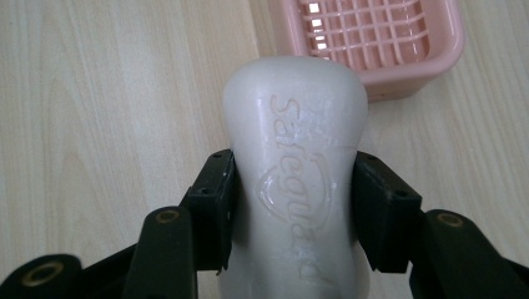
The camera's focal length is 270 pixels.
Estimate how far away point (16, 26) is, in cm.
16.0
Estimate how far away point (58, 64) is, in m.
0.16
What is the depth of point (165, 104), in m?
0.16
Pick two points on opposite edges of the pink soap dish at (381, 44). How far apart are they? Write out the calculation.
Actual size ≈ 8.9 cm
Opposite edges: (278, 51), (462, 51)
Size in pixels = 462 − 278 = 184 px
